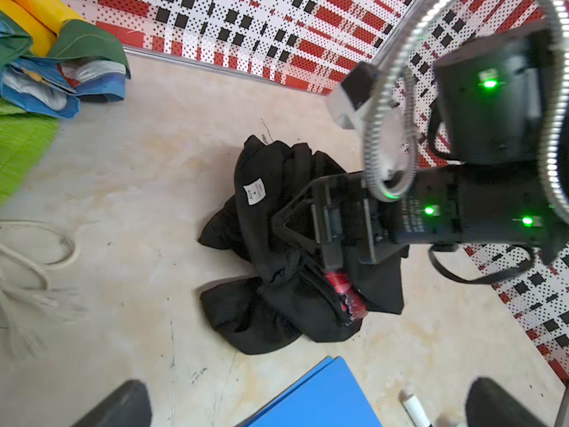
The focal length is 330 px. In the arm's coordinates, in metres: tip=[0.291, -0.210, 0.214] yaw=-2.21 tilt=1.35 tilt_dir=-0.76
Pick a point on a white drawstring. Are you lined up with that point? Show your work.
White drawstring: at (59, 304)
Where the gripper would land, going straight down: below the image
Error right in the image ≈ -0.104 m
Error up in the image ≈ 0.110 m
Image right, in the arm's axes = (cos(yaw), sin(yaw)) = (cos(-2.21), sin(-2.21)) = (-0.597, -0.803)
Image up, in the arm's axes = (-sin(yaw), cos(yaw)) = (0.803, -0.597)
Move = error right * image right + error up * image up = -0.104 * (-0.597, -0.803) + 0.110 * (0.803, -0.597) = (0.150, 0.018) m
Goal = tip + move = (0.291, -0.210) + (0.150, 0.018) = (0.441, -0.192) m
Length of the move = sqrt(0.150^2 + 0.018^2) = 0.151 m
Lined up (within 0.02 m)? 0.151 >= 0.02, so no
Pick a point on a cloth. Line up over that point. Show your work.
Cloth: at (263, 309)
Where the gripper would land, going straight down: below the image
Error right in the image ≈ 0.051 m
Error up in the image ≈ 0.140 m
Image right, in the arm's axes = (cos(yaw), sin(yaw)) = (cos(-2.21), sin(-2.21)) = (-0.597, -0.803)
Image up, in the arm's axes = (-sin(yaw), cos(yaw)) = (0.803, -0.597)
Move = error right * image right + error up * image up = 0.051 * (-0.597, -0.803) + 0.140 * (0.803, -0.597) = (0.082, -0.125) m
Goal = tip + move = (0.291, -0.210) + (0.082, -0.125) = (0.373, -0.335) m
Length of the move = sqrt(0.082^2 + (-0.125)^2) = 0.149 m
Lined up already (within 0.02 m)? 0.149 >= 0.02, so no
